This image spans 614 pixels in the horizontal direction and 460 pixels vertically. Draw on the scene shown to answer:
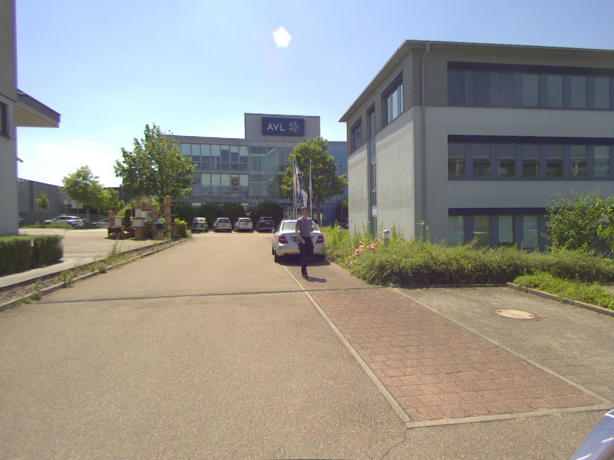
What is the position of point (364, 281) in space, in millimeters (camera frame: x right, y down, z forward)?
(1335, 1163, 8850)

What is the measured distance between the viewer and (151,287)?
27.9 ft

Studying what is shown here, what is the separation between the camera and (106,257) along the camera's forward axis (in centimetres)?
1272

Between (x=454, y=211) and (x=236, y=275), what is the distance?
36.4 ft

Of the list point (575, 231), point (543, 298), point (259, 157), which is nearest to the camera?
point (543, 298)

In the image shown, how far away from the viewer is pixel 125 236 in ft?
84.0

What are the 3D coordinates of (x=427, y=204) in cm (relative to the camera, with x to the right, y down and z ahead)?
(535, -108, 1677)

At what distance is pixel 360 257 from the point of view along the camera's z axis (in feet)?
33.4

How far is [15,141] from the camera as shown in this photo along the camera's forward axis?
1169 cm

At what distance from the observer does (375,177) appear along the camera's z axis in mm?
23319

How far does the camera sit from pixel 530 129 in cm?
1735

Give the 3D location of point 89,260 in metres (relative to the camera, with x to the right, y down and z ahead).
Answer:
(-6.86, 0.91, 12.13)

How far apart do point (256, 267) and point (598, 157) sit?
17.3m

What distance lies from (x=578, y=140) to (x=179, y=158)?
1375 inches

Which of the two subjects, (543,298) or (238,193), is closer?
(543,298)

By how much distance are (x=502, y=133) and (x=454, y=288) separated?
12.0m

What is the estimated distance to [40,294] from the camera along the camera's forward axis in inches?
301

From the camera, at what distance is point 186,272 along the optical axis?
10.7 m

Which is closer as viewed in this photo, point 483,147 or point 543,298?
point 543,298

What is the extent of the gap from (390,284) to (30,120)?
13.8 meters

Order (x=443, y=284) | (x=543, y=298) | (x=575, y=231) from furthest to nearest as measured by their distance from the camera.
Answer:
(x=575, y=231) > (x=443, y=284) > (x=543, y=298)

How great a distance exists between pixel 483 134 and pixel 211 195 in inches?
1468

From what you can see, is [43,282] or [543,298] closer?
[543,298]
